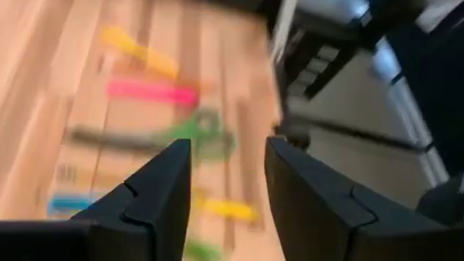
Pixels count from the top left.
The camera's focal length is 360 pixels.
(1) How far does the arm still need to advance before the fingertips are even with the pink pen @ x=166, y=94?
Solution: About 0.410 m, forward only.
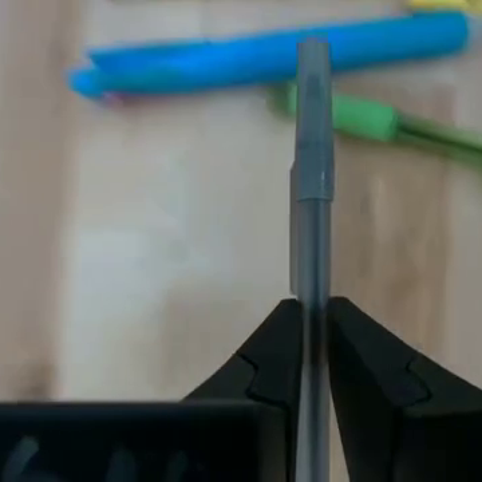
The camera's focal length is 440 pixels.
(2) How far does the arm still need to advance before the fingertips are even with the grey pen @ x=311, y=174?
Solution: About 0.011 m, forward only.
